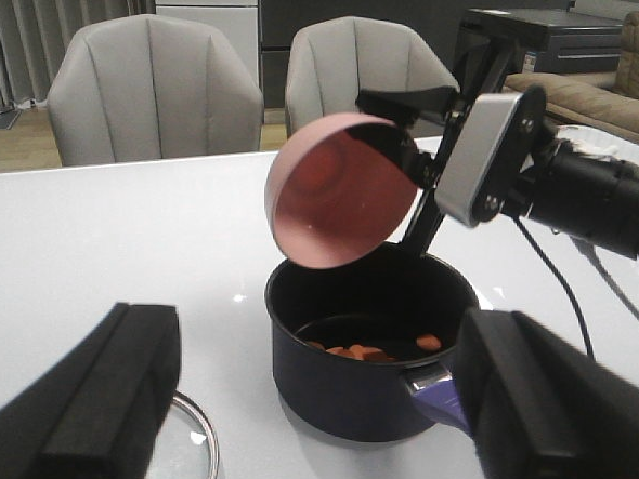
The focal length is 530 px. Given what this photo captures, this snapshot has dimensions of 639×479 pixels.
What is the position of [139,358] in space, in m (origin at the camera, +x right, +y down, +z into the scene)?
(-0.030, 0.020, 0.089)

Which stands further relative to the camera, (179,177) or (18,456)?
(179,177)

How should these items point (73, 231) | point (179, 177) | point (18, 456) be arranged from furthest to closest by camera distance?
1. point (179, 177)
2. point (73, 231)
3. point (18, 456)

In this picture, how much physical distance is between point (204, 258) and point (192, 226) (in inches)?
3.37

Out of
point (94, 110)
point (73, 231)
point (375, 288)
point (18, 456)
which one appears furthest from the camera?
point (94, 110)

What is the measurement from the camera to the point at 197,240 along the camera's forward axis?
0.668 m

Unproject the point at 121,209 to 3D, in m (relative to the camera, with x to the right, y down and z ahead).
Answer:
(-0.273, -0.042, 0.735)

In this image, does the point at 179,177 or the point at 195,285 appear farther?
the point at 179,177

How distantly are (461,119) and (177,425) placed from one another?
1.023 feet

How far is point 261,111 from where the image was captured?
4.229 ft

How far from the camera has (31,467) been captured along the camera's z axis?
0.217 feet

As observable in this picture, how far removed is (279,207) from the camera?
413 millimetres

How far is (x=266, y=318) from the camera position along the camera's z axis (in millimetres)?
536

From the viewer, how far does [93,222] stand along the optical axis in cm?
70.0

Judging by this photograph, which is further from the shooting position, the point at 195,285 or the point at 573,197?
the point at 195,285

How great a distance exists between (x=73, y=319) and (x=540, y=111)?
0.461m

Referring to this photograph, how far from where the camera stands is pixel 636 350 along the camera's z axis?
51.2 cm

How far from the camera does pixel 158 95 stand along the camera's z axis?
4.315 feet

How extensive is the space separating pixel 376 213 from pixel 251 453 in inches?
8.30

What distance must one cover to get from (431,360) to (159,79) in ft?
3.776

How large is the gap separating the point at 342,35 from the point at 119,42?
0.558m

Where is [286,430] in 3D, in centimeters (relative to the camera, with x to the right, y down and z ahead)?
(-2.6, 14.8, 42.0)

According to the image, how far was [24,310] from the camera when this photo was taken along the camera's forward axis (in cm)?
54.0
